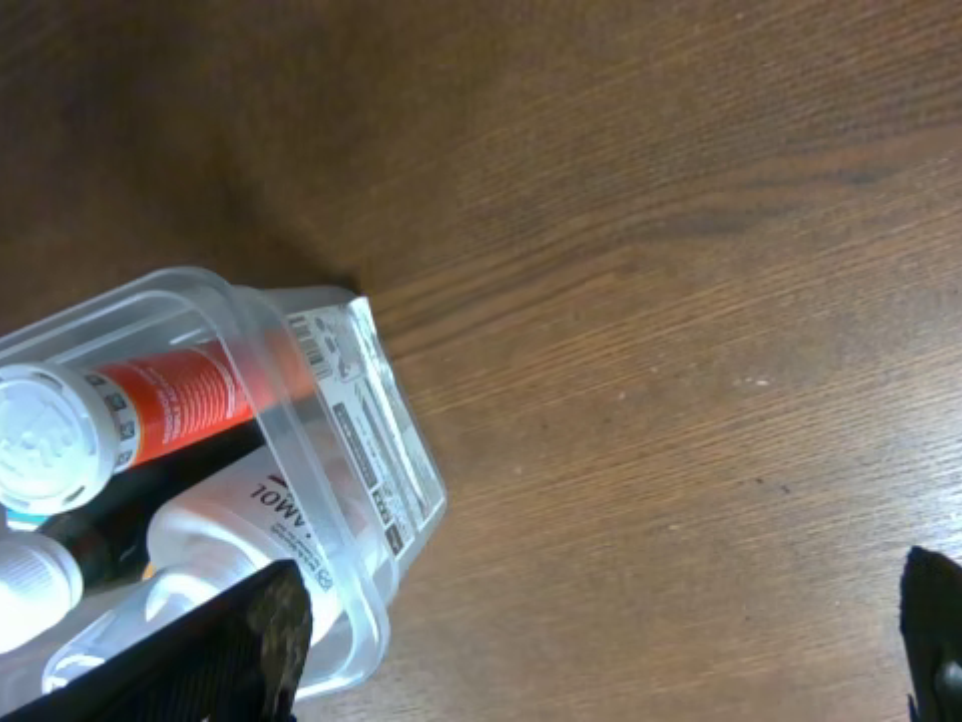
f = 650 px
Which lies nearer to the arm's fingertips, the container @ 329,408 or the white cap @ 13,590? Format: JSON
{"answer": "container"}
